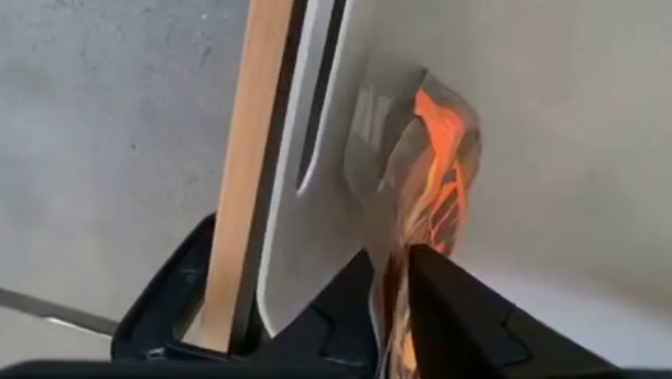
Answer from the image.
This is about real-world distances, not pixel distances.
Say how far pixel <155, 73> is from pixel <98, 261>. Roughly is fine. 55 cm
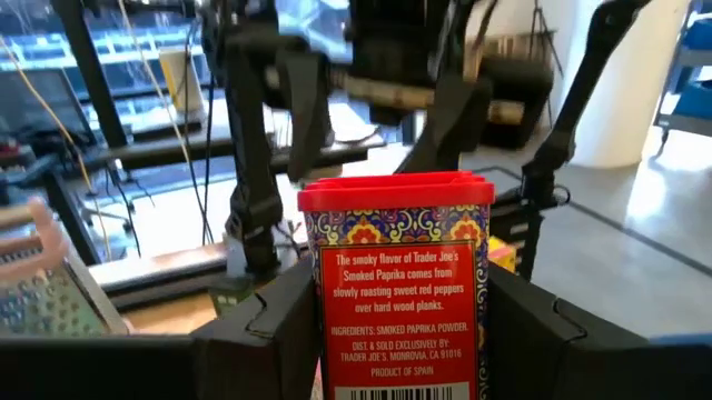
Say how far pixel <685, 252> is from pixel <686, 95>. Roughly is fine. 197 cm
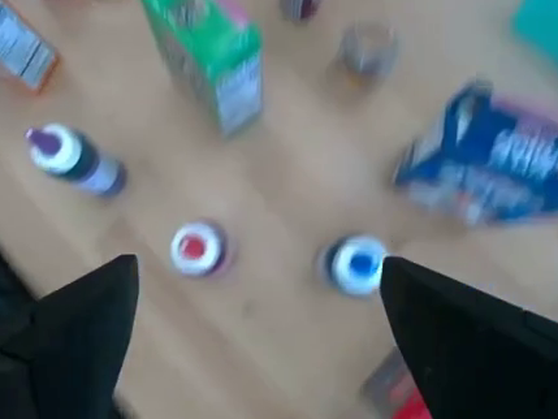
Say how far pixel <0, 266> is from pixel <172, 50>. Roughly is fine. 23 cm
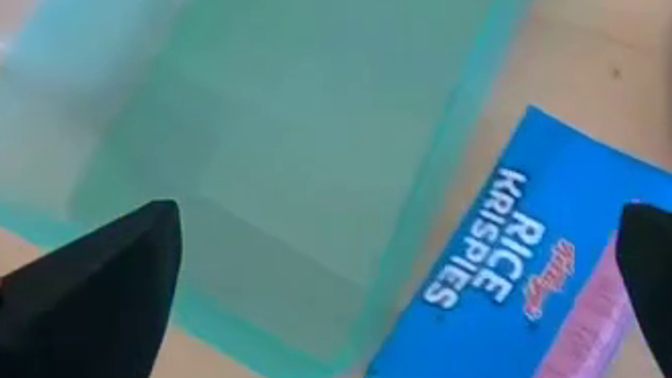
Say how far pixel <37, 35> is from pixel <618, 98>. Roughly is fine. 25 cm
